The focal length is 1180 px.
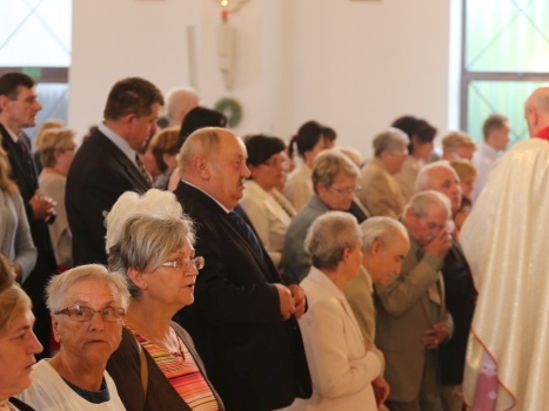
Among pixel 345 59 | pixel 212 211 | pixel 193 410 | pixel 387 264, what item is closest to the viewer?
pixel 193 410

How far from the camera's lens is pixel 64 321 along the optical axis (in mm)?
3146

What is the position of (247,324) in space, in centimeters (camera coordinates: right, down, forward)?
(-11, 48, 471)

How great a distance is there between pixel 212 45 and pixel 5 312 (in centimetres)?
1062

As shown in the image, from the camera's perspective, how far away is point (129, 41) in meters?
13.9

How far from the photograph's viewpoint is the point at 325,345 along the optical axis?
5.11 metres

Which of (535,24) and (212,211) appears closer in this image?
(212,211)

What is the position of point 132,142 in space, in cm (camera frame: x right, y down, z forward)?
(-66, -29, 548)

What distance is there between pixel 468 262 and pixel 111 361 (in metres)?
3.52

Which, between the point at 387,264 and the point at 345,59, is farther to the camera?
the point at 345,59

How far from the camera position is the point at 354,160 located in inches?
313

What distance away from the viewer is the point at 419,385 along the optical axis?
6205 millimetres

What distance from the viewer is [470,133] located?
48.1 ft

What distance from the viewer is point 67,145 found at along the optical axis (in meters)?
7.74

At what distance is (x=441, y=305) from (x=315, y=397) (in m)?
1.60

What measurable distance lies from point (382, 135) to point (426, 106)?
5912mm

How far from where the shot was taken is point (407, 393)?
6119 millimetres

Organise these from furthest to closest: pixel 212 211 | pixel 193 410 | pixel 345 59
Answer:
pixel 345 59, pixel 212 211, pixel 193 410

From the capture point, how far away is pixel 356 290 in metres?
5.67

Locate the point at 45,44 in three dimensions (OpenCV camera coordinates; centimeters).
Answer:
(-286, -202, 1481)

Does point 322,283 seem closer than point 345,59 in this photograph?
Yes

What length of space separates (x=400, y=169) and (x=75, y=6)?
6483 mm

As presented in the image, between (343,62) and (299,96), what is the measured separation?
67cm
